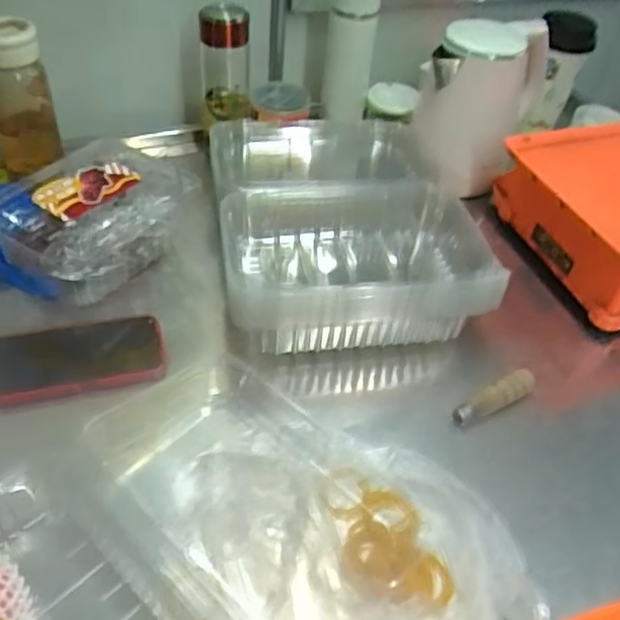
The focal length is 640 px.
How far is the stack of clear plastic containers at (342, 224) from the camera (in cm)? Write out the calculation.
Opposite edges: (224, 275), (510, 275)
True span ≈ 34.8 cm
Span in pixels = 510 − 224 = 286 px
Depth = focal length × true span ÷ span in pixels = 640 × 34.8 ÷ 286 = 77.9 cm
